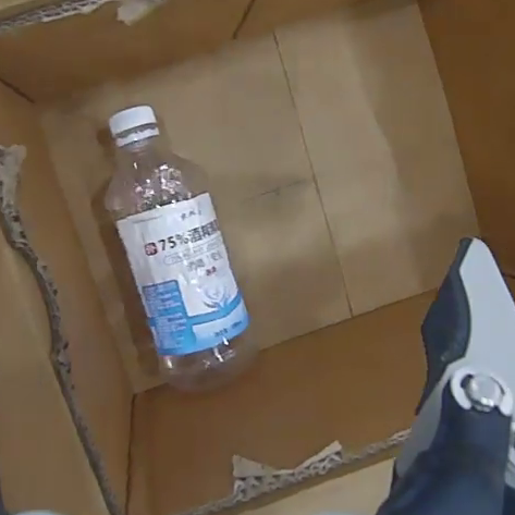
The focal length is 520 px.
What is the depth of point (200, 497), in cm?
24.2
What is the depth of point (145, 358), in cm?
38.5
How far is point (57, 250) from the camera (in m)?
0.285
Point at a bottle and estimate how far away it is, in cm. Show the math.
Position in the image: (160, 207)
Opposite edges: (127, 109), (220, 383)
Span in the image = sqrt((220 - 127)**2 + (383 - 109)**2) = 289 px
True span ~ 18.4 cm
Depth = focal length * true span / span in the image = 520 * 18.4 / 289 = 33.1 cm
